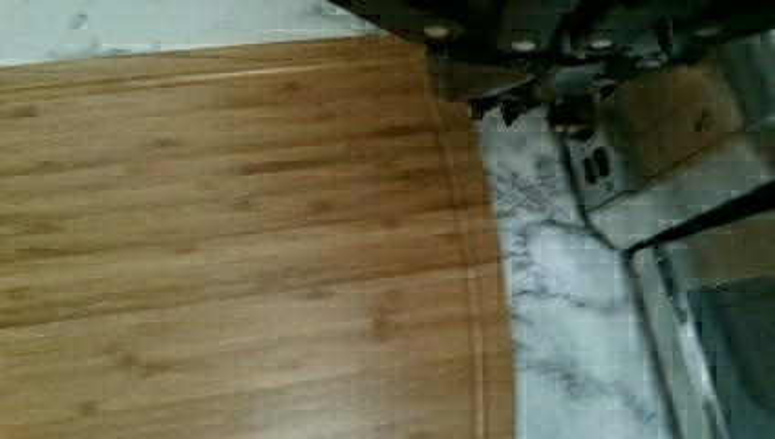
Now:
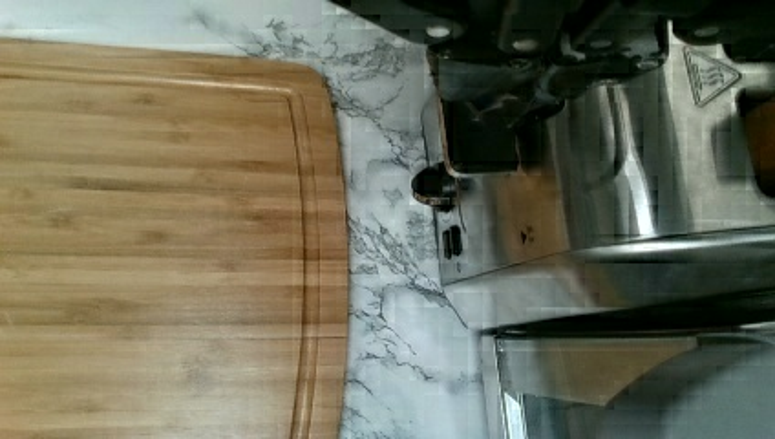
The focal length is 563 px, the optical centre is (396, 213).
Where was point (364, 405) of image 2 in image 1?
[527, 336]
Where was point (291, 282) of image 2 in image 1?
[446, 231]
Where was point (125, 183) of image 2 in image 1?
[287, 164]
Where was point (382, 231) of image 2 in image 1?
[514, 176]
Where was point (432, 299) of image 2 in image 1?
[571, 231]
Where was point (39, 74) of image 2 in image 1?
[195, 79]
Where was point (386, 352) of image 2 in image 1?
[537, 286]
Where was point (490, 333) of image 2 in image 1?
[646, 246]
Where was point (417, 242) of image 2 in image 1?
[547, 181]
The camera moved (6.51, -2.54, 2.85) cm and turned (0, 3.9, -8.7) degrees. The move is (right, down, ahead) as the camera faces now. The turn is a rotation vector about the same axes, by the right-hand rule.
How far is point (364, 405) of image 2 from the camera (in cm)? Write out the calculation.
Same point in image 1: (527, 336)
Lens distortion: small
With the camera's turn undone = (527, 336) rotated by (0, -3.9, 8.7) degrees = (468, 350)
Shift in x = 468 - 364 = 104 px
Pixels from centre = 468 - 396 = 72 px
Depth = (focal length * move right - pixels from centre * move ahead) / shift = (563 * 6.51 - 72 * 2.85) / 104 = (3665.13 - 205.2) / 104 = 3459.93 / 104 = 33.3 cm
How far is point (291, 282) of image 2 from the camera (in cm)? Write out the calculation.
Same point in image 1: (446, 231)
Lens distortion: small
With the camera's turn undone = (446, 231) rotated by (0, -3.9, 8.7) degrees = (404, 235)
Shift in x = 404 - 291 = 113 px
Pixels from centre = 404 - 396 = 8 px
Depth = (focal length * move right - pixels from centre * move ahead) / shift = (563 * 6.51 - 8 * 2.85) / 113 = (3665.13 - 22.8) / 113 = 3642.33 / 113 = 32.2 cm
